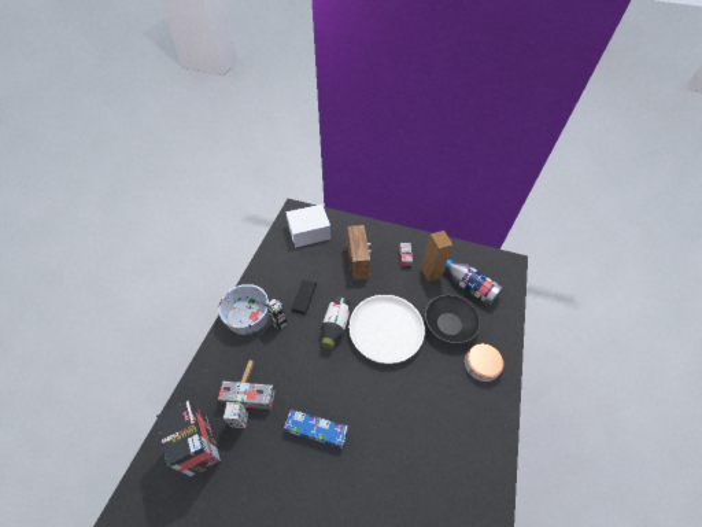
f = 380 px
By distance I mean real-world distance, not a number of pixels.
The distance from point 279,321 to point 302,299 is 10 centimetres.
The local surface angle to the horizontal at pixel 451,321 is 2 deg.
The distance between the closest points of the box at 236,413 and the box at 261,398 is 1 centimetre.
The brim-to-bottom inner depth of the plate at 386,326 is 2 centimetres.
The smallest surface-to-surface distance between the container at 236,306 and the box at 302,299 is 6 centimetres.
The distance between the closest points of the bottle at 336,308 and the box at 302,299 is 6 centimetres.
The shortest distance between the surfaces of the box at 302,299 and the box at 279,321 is 3 centimetres.
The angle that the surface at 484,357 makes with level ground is 0 deg.
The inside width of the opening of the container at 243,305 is 11 centimetres.
